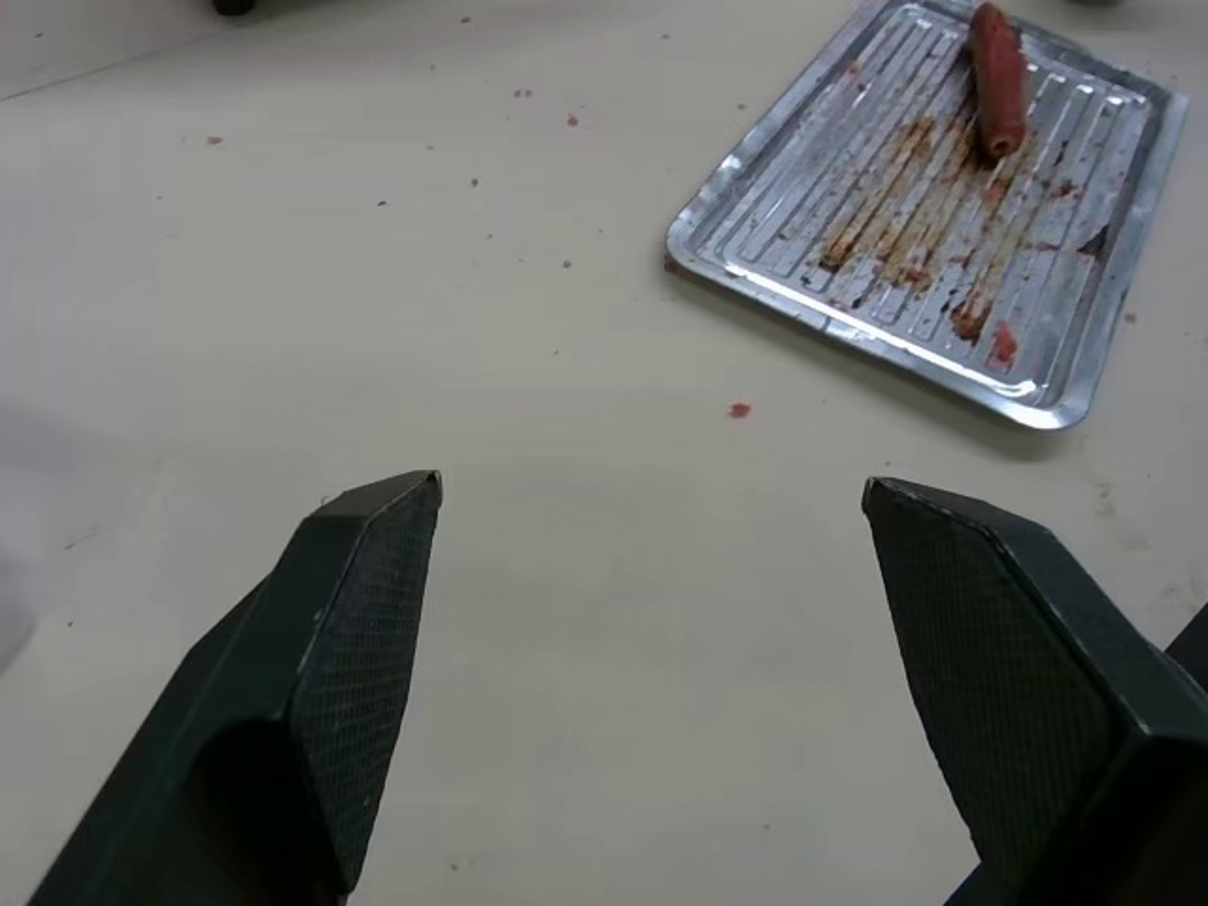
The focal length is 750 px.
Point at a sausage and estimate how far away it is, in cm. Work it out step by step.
Position in the image: (1001, 67)
Endpoints: (976, 82), (1025, 77)
Size in pixels = sqrt((1025 - 976)^2 + (82 - 77)^2) = 49 px
Actual size: about 1.9 cm
Depth = focal length * actual size / size in pixels = 750 * 1.9 / 49 = 29.1 cm
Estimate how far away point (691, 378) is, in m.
0.23
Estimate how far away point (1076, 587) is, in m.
0.07
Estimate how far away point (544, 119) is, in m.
0.29
